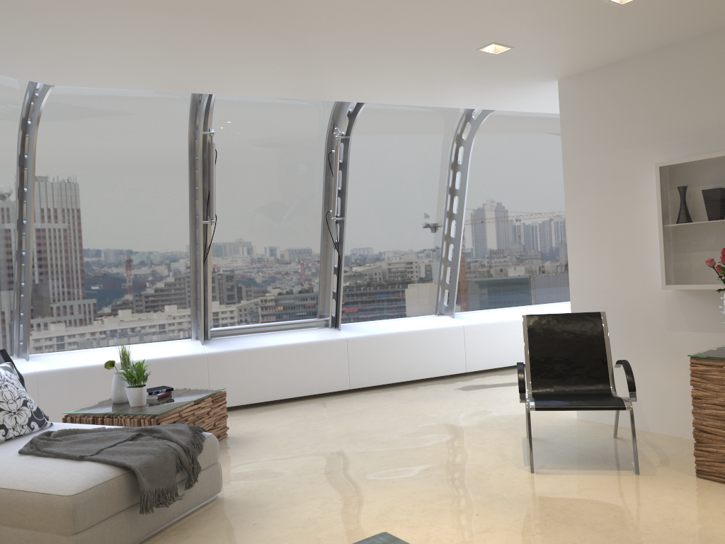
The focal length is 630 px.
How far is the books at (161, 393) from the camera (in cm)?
528.8
